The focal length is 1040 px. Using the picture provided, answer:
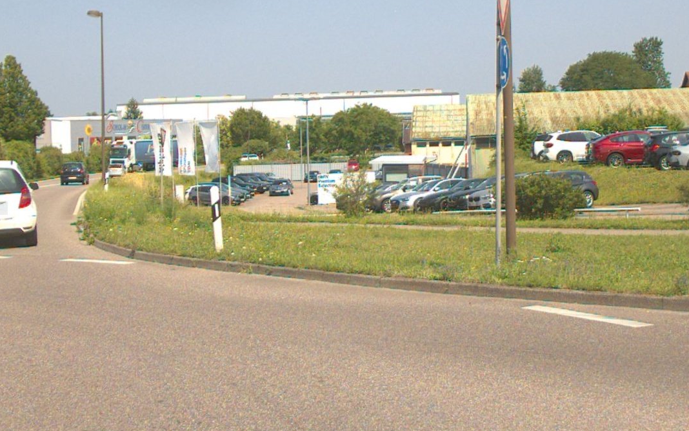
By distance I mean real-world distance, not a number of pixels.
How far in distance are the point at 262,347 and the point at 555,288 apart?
3.78 m

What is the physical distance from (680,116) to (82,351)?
72.2 m

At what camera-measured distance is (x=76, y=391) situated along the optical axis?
23.6 ft

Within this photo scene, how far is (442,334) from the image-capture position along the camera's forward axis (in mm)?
9103

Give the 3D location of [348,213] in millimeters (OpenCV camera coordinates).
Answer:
(97, -64, 29954)

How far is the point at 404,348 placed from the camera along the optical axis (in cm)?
839

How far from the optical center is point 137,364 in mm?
8023

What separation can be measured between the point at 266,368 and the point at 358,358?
0.75 meters

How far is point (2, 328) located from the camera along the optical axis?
10014mm

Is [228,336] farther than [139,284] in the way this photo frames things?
No

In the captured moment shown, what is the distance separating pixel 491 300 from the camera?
10967 millimetres

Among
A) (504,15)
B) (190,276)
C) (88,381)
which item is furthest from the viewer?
(190,276)

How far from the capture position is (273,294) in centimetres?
1204

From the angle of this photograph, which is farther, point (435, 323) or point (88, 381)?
point (435, 323)

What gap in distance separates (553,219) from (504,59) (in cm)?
1459

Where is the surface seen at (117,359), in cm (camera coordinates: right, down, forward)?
(-178, 107, 830)

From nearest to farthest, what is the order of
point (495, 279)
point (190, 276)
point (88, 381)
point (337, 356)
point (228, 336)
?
point (88, 381) → point (337, 356) → point (228, 336) → point (495, 279) → point (190, 276)

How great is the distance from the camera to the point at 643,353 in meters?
7.93

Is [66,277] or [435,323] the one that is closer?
[435,323]

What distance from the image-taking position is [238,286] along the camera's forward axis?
12.8m

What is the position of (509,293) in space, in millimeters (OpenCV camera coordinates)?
(1802, 817, 11408)

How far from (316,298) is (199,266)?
4.13 m

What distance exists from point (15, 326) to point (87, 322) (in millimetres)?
683
